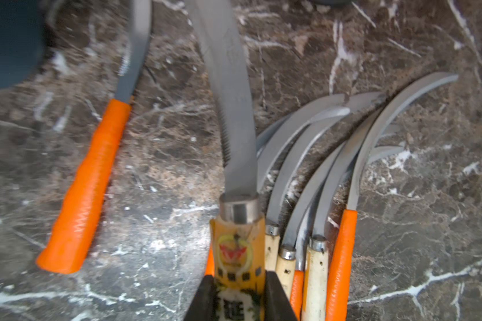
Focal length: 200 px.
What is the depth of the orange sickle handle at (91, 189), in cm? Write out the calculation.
Actual size ≈ 14.5 cm
Endpoints: (54, 272), (130, 106)
Size in pixels = √((130 − 54)² + (272 − 106)²) = 183 px
Depth = focal length × actual size ÷ size in pixels = 200 × 14.5 ÷ 183 = 15.8 cm
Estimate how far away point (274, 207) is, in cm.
18.9
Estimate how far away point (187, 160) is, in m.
0.179
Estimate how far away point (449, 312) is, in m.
0.254
